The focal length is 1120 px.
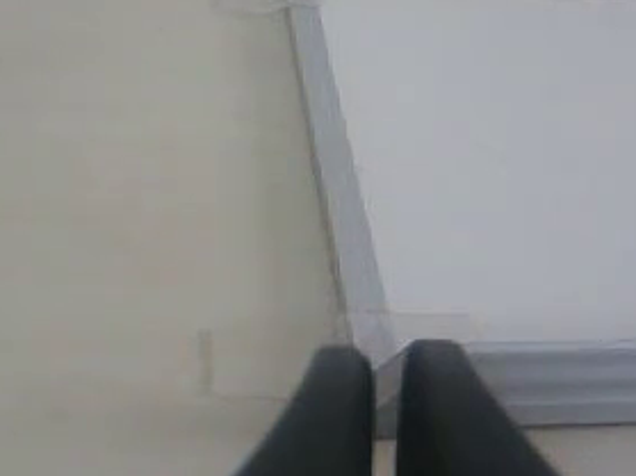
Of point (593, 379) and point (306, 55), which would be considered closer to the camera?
point (593, 379)

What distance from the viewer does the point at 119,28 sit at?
513 mm

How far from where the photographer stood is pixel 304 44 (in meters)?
0.512

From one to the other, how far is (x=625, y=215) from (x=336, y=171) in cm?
11.4

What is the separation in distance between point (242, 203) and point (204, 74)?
3.67 inches

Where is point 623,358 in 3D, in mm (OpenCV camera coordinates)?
(100, 40, 366)

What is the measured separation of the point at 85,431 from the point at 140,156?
0.455 feet

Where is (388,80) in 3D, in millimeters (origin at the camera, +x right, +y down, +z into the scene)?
(32, -70, 497)

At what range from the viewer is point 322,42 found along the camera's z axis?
0.516 meters

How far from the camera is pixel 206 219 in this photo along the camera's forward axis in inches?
16.14

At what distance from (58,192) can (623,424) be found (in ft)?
0.703

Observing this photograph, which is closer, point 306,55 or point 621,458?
point 621,458

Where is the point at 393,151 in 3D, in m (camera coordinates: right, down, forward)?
(0.031, -0.035, 0.452)

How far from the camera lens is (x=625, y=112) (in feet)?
1.609

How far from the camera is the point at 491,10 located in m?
0.559

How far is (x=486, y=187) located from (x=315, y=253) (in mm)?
81

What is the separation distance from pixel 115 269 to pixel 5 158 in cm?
7.7

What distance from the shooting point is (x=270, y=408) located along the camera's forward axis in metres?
0.341

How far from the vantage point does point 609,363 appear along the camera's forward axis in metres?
0.364

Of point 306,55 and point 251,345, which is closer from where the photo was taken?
point 251,345

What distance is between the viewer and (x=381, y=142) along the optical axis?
457mm
